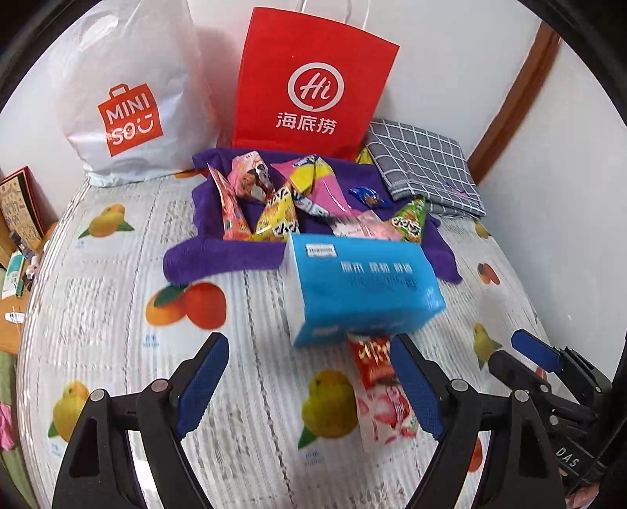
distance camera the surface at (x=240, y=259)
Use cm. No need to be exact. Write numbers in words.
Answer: Twenty-three centimetres.
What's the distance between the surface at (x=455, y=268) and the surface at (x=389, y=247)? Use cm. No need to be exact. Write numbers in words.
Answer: Sixteen centimetres.
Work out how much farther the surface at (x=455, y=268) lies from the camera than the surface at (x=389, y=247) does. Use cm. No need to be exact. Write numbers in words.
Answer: Eight centimetres.
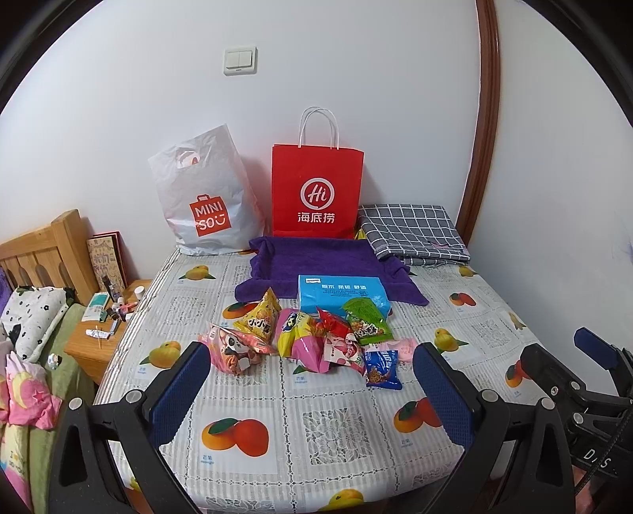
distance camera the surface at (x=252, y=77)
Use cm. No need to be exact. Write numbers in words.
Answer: Forty-seven centimetres.
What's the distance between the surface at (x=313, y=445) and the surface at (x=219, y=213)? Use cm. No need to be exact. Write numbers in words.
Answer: Fifty-two centimetres.
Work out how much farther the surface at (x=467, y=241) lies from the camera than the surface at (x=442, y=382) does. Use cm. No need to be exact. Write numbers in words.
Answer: Seventy-two centimetres.
